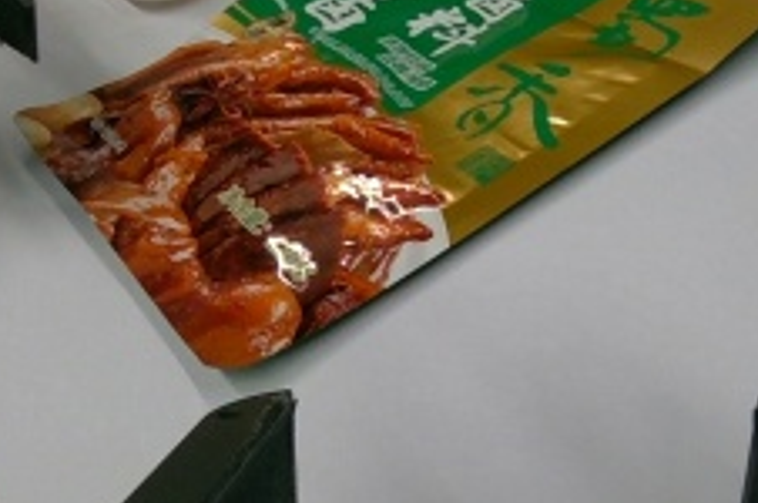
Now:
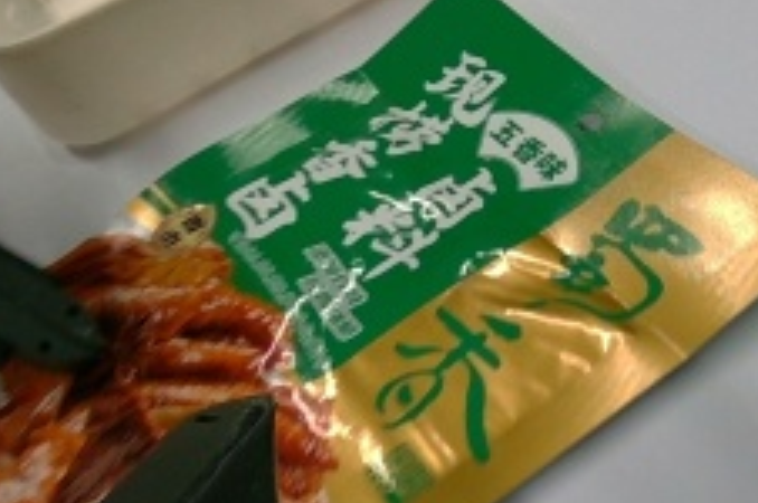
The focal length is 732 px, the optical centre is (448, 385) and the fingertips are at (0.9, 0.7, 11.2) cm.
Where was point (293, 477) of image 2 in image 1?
[398, 168]
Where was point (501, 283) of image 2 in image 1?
[547, 46]
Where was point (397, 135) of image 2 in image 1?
out of view
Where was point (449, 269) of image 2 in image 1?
[502, 43]
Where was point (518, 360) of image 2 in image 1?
[571, 87]
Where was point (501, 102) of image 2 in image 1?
out of view
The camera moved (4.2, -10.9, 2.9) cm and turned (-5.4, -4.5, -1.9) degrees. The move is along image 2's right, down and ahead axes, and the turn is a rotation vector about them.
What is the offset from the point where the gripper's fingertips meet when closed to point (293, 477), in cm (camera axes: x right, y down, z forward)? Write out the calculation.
Same point in image 1: (398, 168)
Lens distortion: small
With the camera's turn undone = (398, 168) rotated by (5.4, 4.5, 1.9) degrees = (464, 90)
Disparity in y = 90 - 477 = -387 px
Pixels from centre = 90 - 385 = -295 px
Depth = (focal length * move down - pixels from centre * move ahead) / disparity = (732 * (-10.9) - (-295) * 2.9) / (-387) = (-7978.8 - (-855.5)) / (-387) = -7123.3 / (-387) = 18.4 cm
Right of the camera = (x - centre x) * depth / focal length = (293 - 448) * 18.4 / 732 = -3.9 cm
Down from the camera = (y - centre y) * depth / focal length = (477 - 385) * 18.4 / 732 = 2.3 cm
From the fingertips = (right, down, depth) - fingertips = (-3.9, 2.3, 18.4) - (0.9, 0.7, 11.2) = (-4.8, 1.6, 7.2) cm
Would the fingertips close on that exact spot? no
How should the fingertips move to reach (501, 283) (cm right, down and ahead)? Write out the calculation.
Same point in image 1: (547, 46)
Lens distortion: small
With the camera's turn undone = (547, 46) rotated by (5.4, 4.5, 1.9) degrees = (626, -43)
Disparity in y = -43 - 283 = -326 px
Pixels from centre = -43 - 385 = -428 px
Depth = (focal length * move down - pixels from centre * move ahead) / disparity = (732 * (-10.9) - (-428) * 2.9) / (-326) = (-7978.8 - (-1241.2)) / (-326) = -6737.6 / (-326) = 20.7 cm
Right of the camera = (x - centre x) * depth / focal length = (501 - 448) * 20.7 / 732 = 1.5 cm
Down from the camera = (y - centre y) * depth / focal length = (283 - 385) * 20.7 / 732 = -2.9 cm
From the fingertips = (right, down, depth) - fingertips = (1.5, -2.9, 20.7) - (0.9, 0.7, 11.2) = (0.6, -3.6, 9.5) cm
Would the fingertips close on that exact spot? no
